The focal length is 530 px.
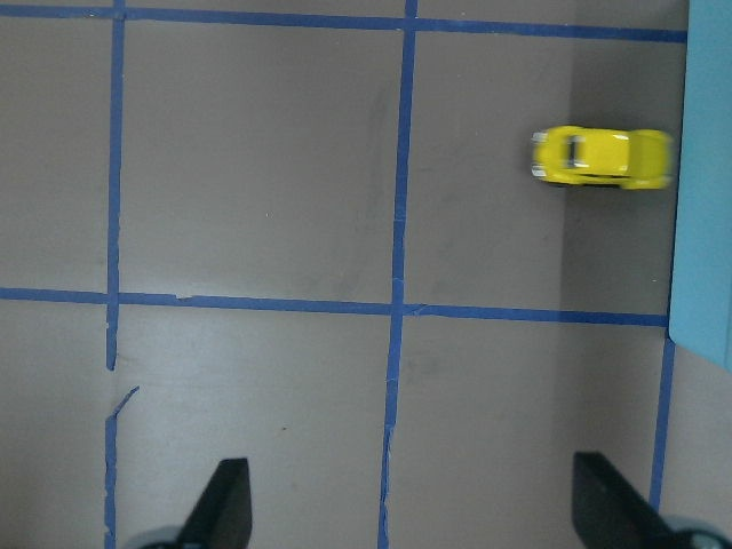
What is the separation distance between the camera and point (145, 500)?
1.560 ft

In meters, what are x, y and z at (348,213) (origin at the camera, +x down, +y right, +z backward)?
(-0.052, -0.017, -0.454)

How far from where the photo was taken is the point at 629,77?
445 mm

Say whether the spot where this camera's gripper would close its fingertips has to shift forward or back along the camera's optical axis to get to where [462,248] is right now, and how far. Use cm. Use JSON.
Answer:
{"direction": "forward", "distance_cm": 29.6}

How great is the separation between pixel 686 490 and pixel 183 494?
0.449 meters

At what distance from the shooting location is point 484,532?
1.560 feet

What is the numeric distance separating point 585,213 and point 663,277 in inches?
3.49

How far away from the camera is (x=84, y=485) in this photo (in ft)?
1.557

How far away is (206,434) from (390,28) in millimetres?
383

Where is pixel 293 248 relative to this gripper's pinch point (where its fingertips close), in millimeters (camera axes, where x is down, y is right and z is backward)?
(-80, -76, -297)

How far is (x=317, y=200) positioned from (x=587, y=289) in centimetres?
24.4

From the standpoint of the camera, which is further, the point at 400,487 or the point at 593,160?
the point at 400,487

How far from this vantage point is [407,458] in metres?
0.471

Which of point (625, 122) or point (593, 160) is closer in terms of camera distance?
point (593, 160)

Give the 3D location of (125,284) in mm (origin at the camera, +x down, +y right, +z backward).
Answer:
(8, -210, -460)

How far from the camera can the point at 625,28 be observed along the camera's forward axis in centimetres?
44.2

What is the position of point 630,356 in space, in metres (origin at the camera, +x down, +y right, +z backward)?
(0.071, 0.228, -0.462)

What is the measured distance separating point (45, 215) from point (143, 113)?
0.402 feet

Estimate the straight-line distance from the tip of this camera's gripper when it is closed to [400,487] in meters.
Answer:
0.340

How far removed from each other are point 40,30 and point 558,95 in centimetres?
43.9

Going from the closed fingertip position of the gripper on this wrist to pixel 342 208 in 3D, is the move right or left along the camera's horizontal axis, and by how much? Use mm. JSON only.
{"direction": "left", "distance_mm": 34}

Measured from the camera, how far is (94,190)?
45.4 cm

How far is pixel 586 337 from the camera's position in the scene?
1.514 feet

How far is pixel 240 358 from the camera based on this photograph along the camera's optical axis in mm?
465

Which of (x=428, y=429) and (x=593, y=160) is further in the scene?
(x=428, y=429)
